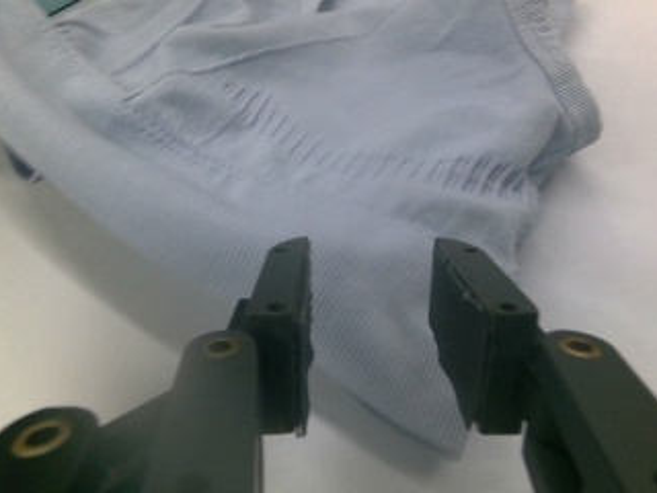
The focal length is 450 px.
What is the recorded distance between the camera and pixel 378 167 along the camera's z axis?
0.633ft

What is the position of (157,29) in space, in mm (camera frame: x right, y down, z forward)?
(-110, -138, 284)

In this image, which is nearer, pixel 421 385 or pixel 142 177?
pixel 421 385

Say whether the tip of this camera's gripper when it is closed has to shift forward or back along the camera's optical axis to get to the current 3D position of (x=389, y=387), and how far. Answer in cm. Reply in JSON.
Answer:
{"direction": "forward", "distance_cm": 2.2}

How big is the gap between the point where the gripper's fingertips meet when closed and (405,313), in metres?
0.04

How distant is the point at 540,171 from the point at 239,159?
0.14 m

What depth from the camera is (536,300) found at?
15.8 cm

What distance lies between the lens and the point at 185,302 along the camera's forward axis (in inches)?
6.91

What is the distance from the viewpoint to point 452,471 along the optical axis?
0.423ft

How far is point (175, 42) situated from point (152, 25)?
0.04m

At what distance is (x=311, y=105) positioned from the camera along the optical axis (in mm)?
226

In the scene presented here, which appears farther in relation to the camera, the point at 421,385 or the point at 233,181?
the point at 233,181

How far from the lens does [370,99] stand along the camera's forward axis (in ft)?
0.73

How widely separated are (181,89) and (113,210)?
0.09 m

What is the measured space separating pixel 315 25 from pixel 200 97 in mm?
78

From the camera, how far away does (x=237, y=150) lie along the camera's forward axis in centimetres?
21.8

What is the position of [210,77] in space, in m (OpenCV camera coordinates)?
(-0.064, -0.092, 0.242)

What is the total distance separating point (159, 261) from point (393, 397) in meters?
0.11

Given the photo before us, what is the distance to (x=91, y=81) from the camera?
0.22 meters

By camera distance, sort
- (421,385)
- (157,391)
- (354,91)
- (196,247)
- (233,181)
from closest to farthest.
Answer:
1. (421,385)
2. (157,391)
3. (196,247)
4. (233,181)
5. (354,91)

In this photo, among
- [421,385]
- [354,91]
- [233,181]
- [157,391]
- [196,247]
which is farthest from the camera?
[354,91]

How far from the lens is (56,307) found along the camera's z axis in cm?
18.2

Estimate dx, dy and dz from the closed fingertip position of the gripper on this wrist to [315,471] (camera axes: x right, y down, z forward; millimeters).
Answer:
(-14, 61, 22)

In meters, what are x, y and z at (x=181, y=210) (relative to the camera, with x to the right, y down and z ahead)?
(-0.059, -0.014, 0.180)

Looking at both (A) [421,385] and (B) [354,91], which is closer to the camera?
(A) [421,385]

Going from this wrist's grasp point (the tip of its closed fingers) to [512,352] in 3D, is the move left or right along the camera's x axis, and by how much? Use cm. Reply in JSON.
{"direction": "right", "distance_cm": 2.1}
